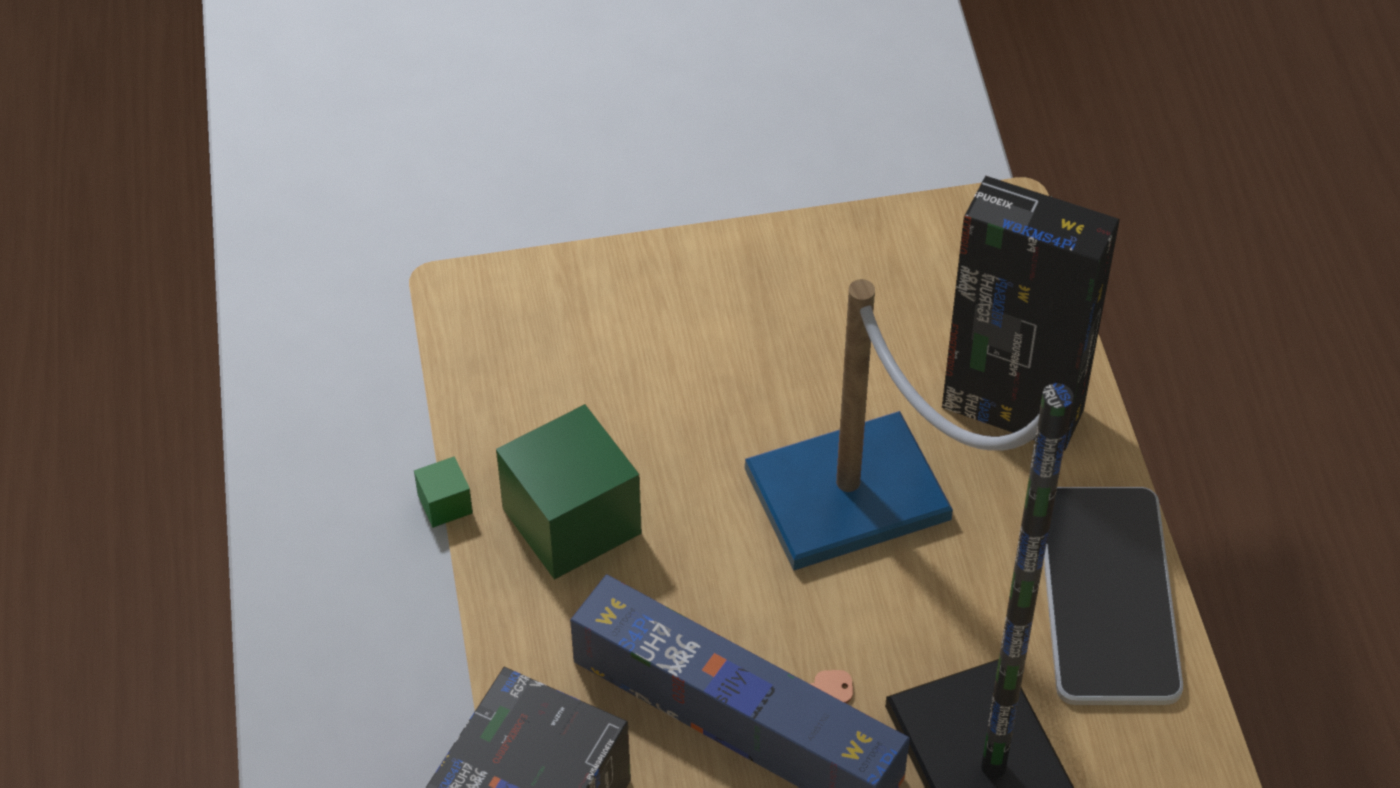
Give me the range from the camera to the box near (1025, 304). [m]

1.50

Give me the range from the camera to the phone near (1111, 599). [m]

1.51

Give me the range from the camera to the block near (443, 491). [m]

1.54

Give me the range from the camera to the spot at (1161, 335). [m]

2.69

